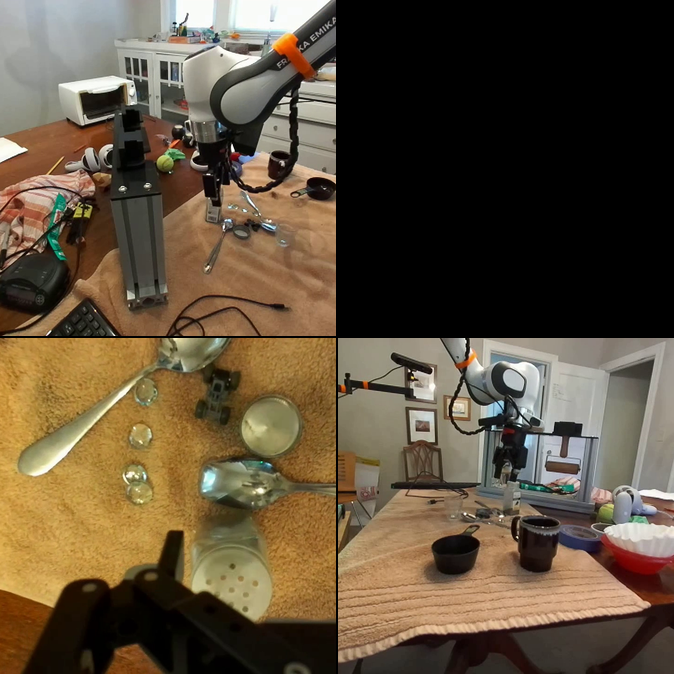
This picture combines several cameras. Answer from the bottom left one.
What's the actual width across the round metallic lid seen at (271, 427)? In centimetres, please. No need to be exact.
~4 centimetres
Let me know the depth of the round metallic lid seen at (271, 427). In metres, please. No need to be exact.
~0.25 metres
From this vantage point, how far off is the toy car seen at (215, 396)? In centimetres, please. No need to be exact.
~24 centimetres
